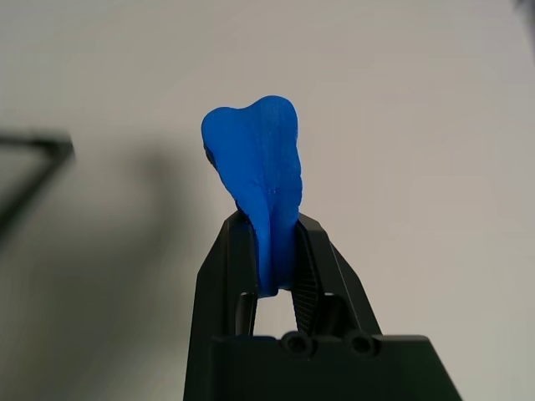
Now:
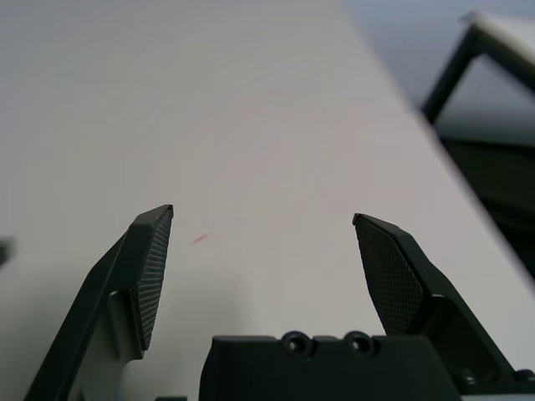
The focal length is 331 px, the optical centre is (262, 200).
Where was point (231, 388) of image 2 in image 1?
on the gripper
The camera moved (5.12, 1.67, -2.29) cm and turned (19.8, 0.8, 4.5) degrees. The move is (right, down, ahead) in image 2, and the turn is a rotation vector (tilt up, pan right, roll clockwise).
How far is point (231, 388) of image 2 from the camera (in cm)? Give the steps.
Same point in image 1: it moves with the camera, so can't triangulate
Depth by eye ~ 5.7 cm
